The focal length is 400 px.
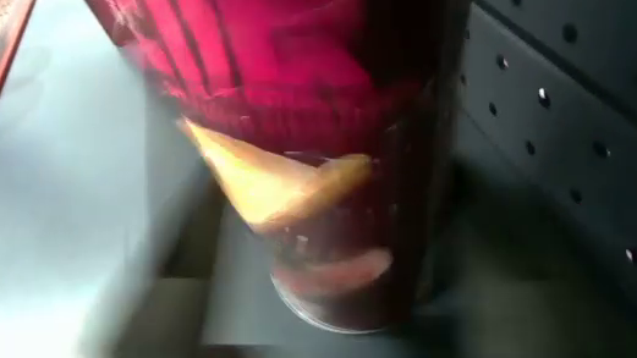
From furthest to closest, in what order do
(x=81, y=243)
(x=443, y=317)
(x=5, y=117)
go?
(x=5, y=117)
(x=81, y=243)
(x=443, y=317)

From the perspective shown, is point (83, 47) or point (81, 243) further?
point (83, 47)

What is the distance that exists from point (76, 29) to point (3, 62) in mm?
73

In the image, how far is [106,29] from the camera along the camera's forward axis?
0.286 m

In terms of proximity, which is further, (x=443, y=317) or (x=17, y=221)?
(x=17, y=221)

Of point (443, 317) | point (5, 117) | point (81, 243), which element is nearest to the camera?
point (443, 317)

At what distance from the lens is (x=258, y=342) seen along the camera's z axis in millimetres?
133

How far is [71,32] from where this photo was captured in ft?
1.073

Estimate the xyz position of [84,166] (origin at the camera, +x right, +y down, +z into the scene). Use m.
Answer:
(-0.130, -0.007, 0.222)

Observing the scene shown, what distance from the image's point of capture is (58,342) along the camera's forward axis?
16.3 cm

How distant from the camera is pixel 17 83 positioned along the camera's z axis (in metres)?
0.302

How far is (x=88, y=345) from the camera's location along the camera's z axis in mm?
159

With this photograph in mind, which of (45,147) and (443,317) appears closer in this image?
(443,317)

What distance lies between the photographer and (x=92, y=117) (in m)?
0.248

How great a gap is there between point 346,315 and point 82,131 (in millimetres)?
209

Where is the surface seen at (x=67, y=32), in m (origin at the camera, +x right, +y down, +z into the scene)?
(-0.208, -0.122, 0.329)

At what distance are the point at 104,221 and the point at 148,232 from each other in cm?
2.8

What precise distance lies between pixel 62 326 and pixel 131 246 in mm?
41

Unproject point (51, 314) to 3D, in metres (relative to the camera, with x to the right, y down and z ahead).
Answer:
(-0.114, 0.058, 0.171)

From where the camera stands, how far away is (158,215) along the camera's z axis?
7.48 inches

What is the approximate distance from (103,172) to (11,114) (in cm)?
12.2

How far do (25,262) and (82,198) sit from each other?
0.126 ft

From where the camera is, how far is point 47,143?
0.245 meters
